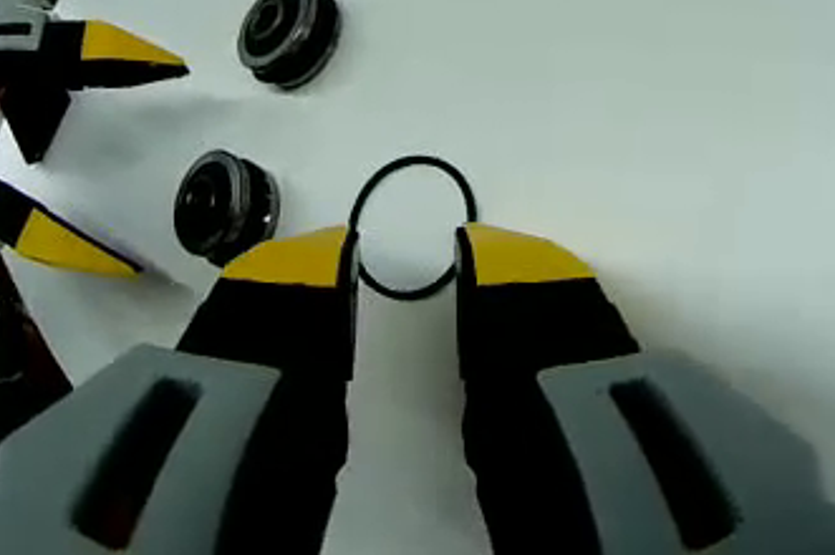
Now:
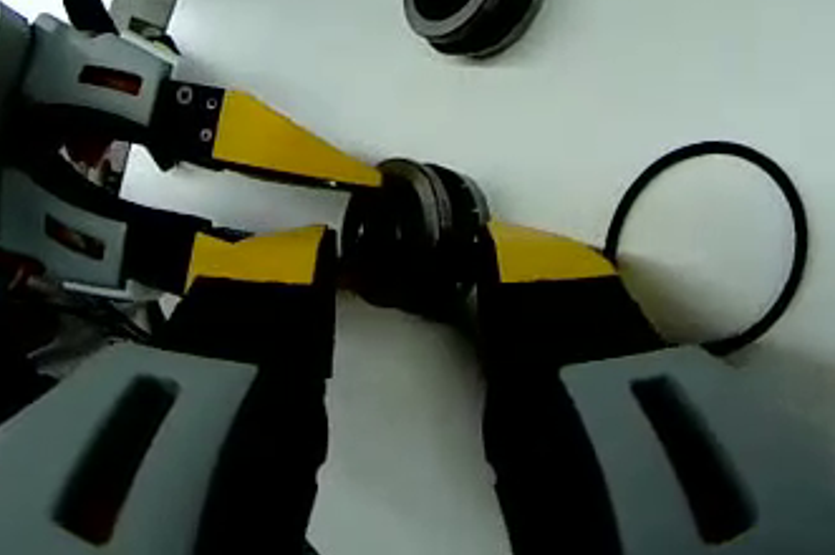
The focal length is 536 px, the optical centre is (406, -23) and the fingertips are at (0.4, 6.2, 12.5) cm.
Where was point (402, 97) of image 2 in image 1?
[226, 107]
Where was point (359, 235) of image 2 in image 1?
[186, 201]
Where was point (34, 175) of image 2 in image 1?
out of view
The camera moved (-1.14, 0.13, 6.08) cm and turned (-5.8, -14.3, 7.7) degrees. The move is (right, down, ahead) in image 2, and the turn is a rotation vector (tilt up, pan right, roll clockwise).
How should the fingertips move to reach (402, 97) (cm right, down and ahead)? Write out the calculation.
Same point in image 1: (226, 107)
Lens distortion: too large to triangulate
Depth by eye ≈ 17.7 cm
Right of the camera = (x − centre x) × depth / focal length = (402 − 406) × 17.7 / 536 = -0.1 cm
Down from the camera = (y − centre y) × depth / focal length = (97 − (-23)) × 17.7 / 536 = 4.0 cm
Offset = (right, down, depth) − fingertips = (-0.1, 4.0, 17.7) − (0.4, 6.2, 12.5) = (-0.5, -2.2, 5.2) cm
Is that point where the fingertips would close? no
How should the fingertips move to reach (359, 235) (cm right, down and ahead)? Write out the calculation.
Same point in image 1: (186, 201)
Lens distortion: too large to triangulate
Depth by eye ≈ 13.4 cm
Right of the camera ≈ -1.3 cm
Down from the camera ≈ 7.1 cm
Offset = (right, down, depth) − fingertips = (-1.3, 7.1, 13.4) − (0.4, 6.2, 12.5) = (-1.7, 0.9, 0.9) cm
Is that point where the fingertips would close? maybe
